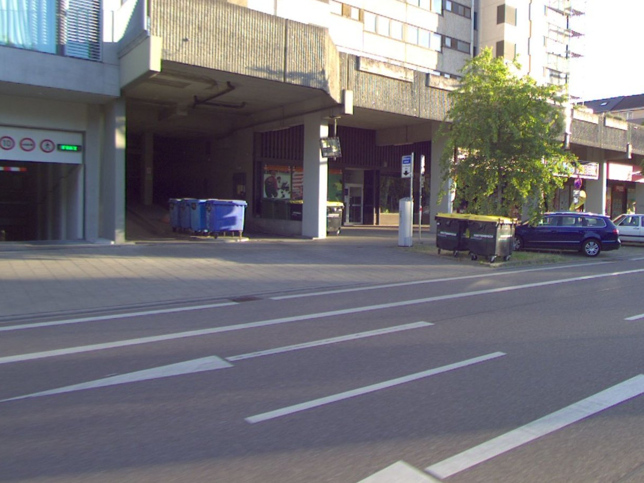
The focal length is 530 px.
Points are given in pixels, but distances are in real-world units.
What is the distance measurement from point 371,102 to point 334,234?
5241mm

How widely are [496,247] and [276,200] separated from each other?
11.8 metres

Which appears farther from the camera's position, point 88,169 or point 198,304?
point 88,169

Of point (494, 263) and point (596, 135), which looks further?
point (596, 135)

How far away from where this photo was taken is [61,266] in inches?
485

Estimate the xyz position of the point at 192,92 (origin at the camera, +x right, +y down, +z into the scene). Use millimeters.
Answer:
(-4827, -5423, 20247)

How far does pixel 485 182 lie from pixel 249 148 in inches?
501

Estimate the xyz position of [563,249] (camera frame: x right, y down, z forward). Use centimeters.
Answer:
(921, 30, 1932)

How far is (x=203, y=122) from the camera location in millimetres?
25870

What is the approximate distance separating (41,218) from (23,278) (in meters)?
17.9

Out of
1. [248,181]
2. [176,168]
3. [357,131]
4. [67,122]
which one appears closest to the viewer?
[67,122]

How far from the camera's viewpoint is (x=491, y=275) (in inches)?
492

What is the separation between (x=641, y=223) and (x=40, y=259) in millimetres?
22396

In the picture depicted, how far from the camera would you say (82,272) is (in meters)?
11.7

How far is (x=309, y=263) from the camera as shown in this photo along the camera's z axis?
13.9 meters

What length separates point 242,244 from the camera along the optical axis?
17186 mm

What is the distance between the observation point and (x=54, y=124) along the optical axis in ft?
55.8

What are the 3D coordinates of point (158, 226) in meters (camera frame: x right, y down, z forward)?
(-6.68, -0.63, 22.63)

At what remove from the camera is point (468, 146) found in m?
17.0

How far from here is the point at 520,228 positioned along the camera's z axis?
18601mm

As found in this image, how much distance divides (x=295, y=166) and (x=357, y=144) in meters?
4.05

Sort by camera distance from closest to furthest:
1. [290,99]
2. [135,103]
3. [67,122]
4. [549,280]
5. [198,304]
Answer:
[198,304] < [549,280] < [67,122] < [290,99] < [135,103]

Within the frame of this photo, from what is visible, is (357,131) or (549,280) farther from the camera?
(357,131)
